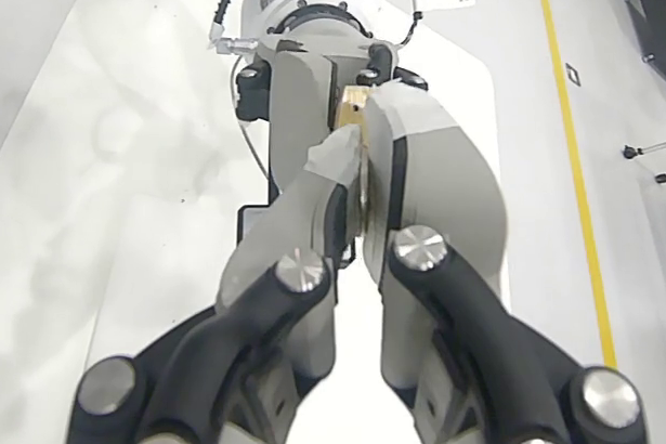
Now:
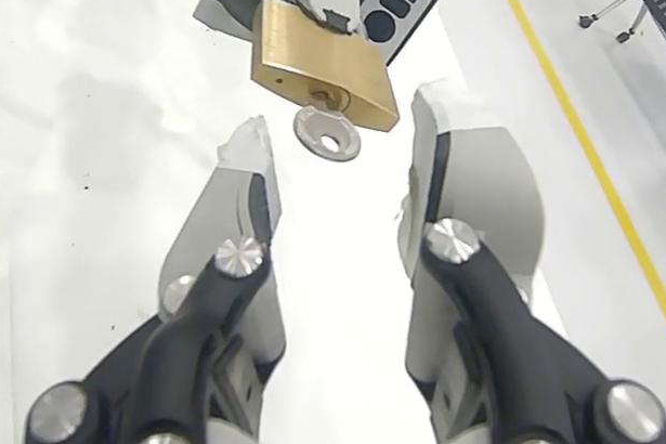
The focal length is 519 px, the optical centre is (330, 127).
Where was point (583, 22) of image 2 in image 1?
[627, 152]
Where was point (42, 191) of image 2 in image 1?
[152, 193]
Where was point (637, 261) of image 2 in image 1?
hidden
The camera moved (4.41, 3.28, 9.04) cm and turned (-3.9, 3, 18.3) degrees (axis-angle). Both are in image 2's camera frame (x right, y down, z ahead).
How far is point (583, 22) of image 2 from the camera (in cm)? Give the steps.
In image 1: (627, 152)
Lens distortion: small
With the camera's turn undone = (627, 152) rotated by (3.9, -3, -18.3) degrees = (581, 29)
Shift in y = 29 − 22 = 7 px, too small to triangulate
Depth by eye ≈ 303.4 cm
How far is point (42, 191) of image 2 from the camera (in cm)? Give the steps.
In image 1: (152, 193)
Lens distortion: too large to triangulate
Depth by eye ≈ 35.4 cm
